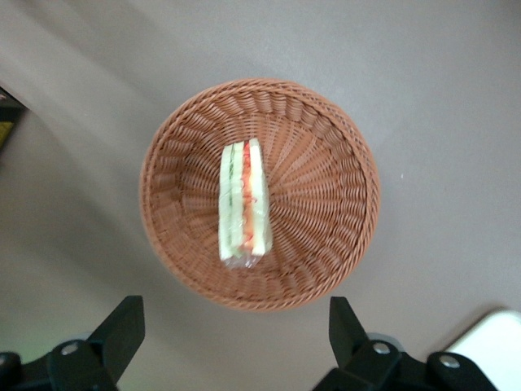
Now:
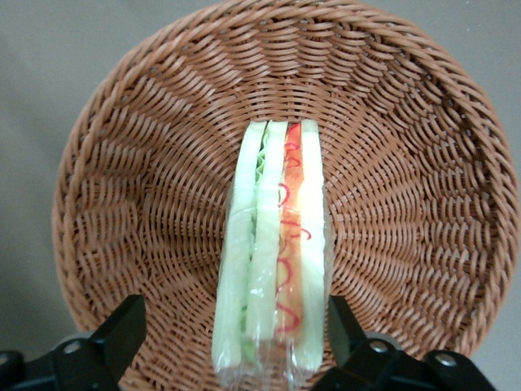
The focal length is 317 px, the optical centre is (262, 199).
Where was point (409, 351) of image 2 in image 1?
[341, 249]
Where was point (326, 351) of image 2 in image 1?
[298, 259]
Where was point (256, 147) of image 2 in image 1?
[228, 160]
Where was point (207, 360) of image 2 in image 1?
[236, 275]
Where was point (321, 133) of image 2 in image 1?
[265, 140]
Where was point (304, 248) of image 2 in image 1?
[253, 206]
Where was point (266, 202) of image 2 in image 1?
[235, 189]
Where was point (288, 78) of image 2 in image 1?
[240, 115]
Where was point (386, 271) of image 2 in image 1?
[322, 208]
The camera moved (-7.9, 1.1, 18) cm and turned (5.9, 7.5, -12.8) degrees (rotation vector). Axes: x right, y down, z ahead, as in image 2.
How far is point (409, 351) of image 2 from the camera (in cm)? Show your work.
Match in image 1: (341, 249)
Lens distortion: small
Corrected for the turn = (341, 249) rotated by (-5.9, -7.5, 12.8) degrees = (283, 293)
Parallax in x = 283 - 409 = -126 px
Pixels from centre = 283 - 262 = 21 px
Depth = (focal length * move right - pixels from centre * move ahead) / parallax = (317 * (-7.9) - 21 * 18) / (-126) = (-2504.3 - 378) / (-126) = -2882.3 / (-126) = 22.9 cm
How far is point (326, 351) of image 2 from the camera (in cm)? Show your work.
Match in image 1: (298, 259)
Lens distortion: small
Corrected for the turn = (298, 259) rotated by (-5.9, -7.5, 12.8) degrees = (239, 295)
Parallax in x = 239 - 326 = -87 px
Pixels from centre = 239 - 262 = -23 px
Depth = (focal length * move right - pixels from centre * move ahead) / parallax = (317 * (-7.9) - (-23) * 18) / (-87) = (-2504.3 - (-414)) / (-87) = -2090.3 / (-87) = 24.0 cm
